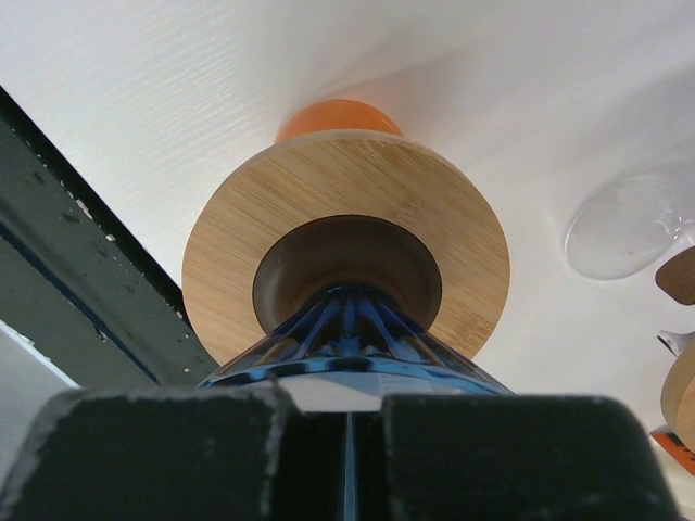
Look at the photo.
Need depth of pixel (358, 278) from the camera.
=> Its depth is about 5.3 inches.
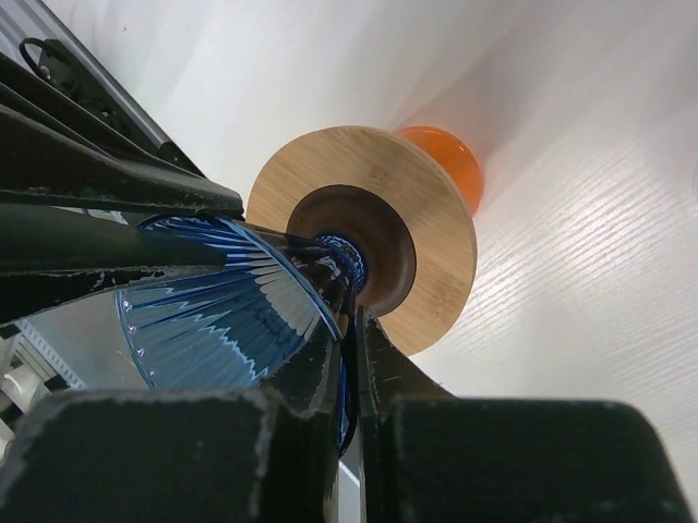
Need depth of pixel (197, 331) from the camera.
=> Its depth is about 6.6 inches.
